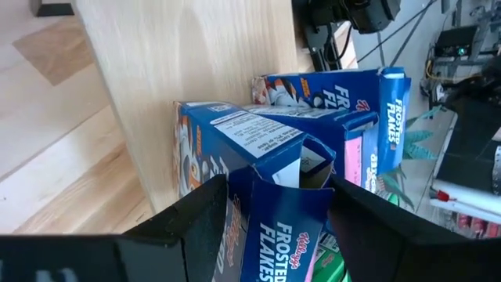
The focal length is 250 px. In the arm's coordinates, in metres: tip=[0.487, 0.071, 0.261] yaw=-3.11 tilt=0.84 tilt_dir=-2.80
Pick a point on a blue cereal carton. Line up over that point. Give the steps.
Blue cereal carton: pixel (283, 223)
Where the gripper would land: (195, 164)
Offset right in the picture ≈ -0.016 m, ignoring height (the point only appears right of the landing spot because of the viewpoint)
Offset up in the picture ≈ -0.006 m
Picture right, in the arm's axes = (cos(yaw), sin(yaw)) = (cos(-3.11), sin(-3.11)) = (-1.000, -0.032)
Picture up, in the arm's axes = (-sin(yaw), cos(yaw)) = (0.032, -1.000)
Move = offset right × picture right + offset up × picture up = -0.016 × (-1.000, -0.032) + (-0.006) × (0.032, -1.000) = (0.016, 0.007) m
Goal = tip + move = (0.487, 0.071) + (0.016, 0.007) = (0.503, 0.078) m
Length of the move = √(0.016² + 0.007²) = 0.017 m
Lined up already (within 0.02 m)? 0.017 < 0.02, so yes
